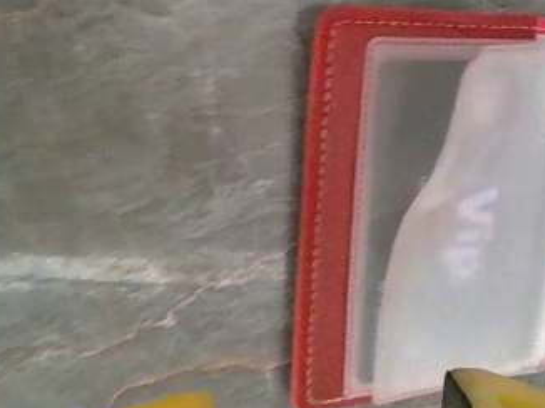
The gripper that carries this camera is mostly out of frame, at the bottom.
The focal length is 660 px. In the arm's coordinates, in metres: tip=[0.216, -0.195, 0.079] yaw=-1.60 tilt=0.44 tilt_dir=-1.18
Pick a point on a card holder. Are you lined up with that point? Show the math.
Card holder: at (336, 226)
Spot straight below the gripper: (212, 235)
Offset right in the picture ≈ 0.030 m
Offset up in the picture ≈ 0.000 m
Picture right, in the arm's axes = (cos(yaw), sin(yaw)) = (cos(-1.60), sin(-1.60)) = (-0.029, -1.000)
Picture up, in the arm's axes = (-sin(yaw), cos(yaw)) = (1.000, -0.029)
Move = offset right * picture right + offset up * picture up = 0.030 * (-0.029, -1.000) + 0.000 * (1.000, -0.029) = (-0.001, -0.030) m
New position = tip + move = (0.216, -0.195) + (-0.001, -0.030) = (0.215, -0.225) m
Distance to move = sqrt((-0.001)^2 + (-0.030)^2) = 0.030 m
Lined up (within 0.02 m)? 0.030 >= 0.02, so no
